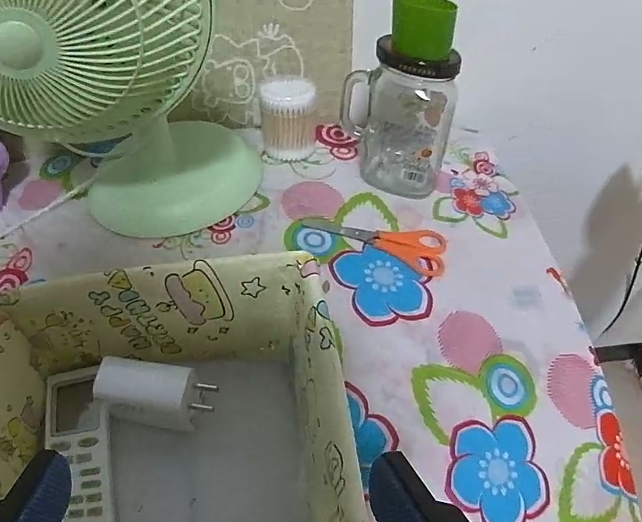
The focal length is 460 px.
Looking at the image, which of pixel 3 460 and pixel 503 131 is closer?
pixel 3 460

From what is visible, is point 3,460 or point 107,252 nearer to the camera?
point 3,460

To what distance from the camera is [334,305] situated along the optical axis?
1.127 ft

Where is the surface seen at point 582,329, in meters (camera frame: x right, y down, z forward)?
(0.232, 0.047, 0.349)

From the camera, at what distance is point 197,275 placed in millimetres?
237

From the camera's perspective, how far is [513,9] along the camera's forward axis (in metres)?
0.44

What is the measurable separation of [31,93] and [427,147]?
30.9 centimetres

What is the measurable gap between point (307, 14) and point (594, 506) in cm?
49.8

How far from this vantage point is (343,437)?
7.02 inches

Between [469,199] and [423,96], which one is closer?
[423,96]

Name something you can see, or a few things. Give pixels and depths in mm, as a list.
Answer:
- white plug charger (147, 392): 230 mm
- white remote (81, 460): 219 mm

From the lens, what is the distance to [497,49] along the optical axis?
478 mm

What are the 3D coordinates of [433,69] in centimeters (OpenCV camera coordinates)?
(9.5, -15.4, 33.7)

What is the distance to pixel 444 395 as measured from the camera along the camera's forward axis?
0.981 ft

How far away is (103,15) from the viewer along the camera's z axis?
199 millimetres

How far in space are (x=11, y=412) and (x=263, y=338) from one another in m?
0.16

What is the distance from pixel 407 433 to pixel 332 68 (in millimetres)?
382

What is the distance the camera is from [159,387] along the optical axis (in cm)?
23.1
